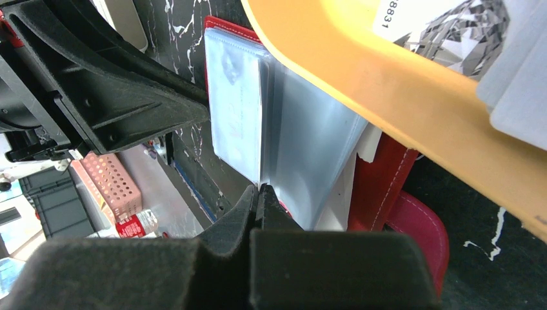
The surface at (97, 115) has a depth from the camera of 19cm.
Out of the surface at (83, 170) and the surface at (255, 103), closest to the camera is the surface at (255, 103).
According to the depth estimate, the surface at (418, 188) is 12cm from the camera.
